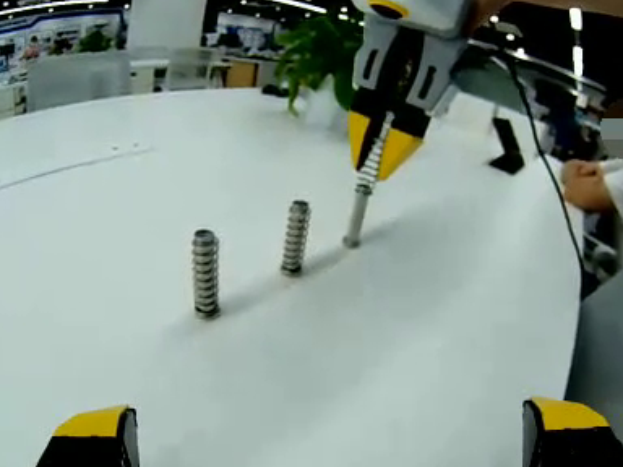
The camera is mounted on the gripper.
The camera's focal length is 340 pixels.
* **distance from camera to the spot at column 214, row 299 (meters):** 0.209
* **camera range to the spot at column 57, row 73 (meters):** 0.952
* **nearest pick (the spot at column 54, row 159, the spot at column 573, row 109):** spot at column 54, row 159
